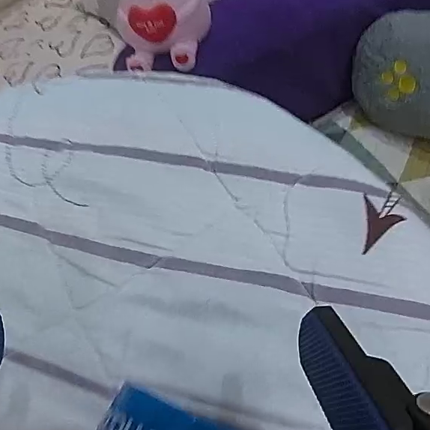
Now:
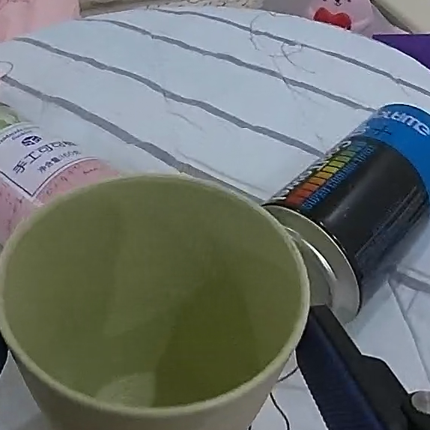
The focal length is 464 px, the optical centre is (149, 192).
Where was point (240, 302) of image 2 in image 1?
out of view
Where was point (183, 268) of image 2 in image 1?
out of view
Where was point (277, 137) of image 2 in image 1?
[45, 370]
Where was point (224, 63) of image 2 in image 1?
out of view
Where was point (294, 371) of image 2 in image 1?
out of view
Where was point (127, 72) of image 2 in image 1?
out of view
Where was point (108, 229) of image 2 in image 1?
out of view
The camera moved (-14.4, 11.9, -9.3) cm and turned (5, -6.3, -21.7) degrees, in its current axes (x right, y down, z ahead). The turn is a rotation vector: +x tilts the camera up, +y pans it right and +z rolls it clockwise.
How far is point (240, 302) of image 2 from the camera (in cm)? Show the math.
Match in image 1: out of view, so can't triangulate
Estimated depth ≈ 13.5 cm
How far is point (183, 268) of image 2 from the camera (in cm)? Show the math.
Match in image 1: out of view, so can't triangulate
Estimated depth ≈ 14.5 cm
